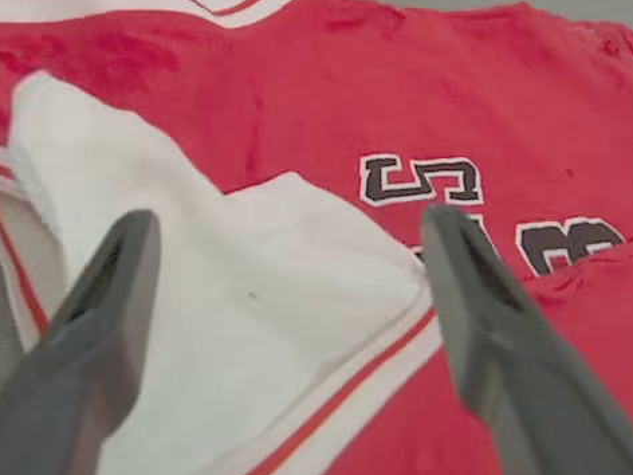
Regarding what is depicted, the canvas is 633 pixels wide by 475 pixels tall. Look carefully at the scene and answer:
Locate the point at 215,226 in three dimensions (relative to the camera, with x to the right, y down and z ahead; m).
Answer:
(-0.033, -0.004, 0.216)

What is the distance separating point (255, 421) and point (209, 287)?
0.041 meters

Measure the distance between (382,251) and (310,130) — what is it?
65mm

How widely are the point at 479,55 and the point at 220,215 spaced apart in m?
0.210

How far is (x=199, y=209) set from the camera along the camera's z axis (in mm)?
215

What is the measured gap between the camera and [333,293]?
0.750 feet

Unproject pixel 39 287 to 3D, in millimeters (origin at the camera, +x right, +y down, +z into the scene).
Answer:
(-80, 14, 191)

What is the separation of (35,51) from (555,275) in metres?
0.233

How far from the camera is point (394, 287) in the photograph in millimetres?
241

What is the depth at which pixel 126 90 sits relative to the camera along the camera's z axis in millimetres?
243

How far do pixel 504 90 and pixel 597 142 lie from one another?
65 millimetres

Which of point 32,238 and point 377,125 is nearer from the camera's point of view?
point 32,238

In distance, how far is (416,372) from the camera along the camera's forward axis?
9.16 inches

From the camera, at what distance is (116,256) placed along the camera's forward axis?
9.4cm

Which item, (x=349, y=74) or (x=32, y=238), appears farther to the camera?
(x=349, y=74)

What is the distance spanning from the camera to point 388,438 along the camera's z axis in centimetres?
21.9

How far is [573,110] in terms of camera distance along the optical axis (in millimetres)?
377

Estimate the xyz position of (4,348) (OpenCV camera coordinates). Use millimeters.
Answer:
(-85, 30, 182)

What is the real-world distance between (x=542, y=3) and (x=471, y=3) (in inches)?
2.94

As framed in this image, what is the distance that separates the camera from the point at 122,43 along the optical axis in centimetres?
25.0
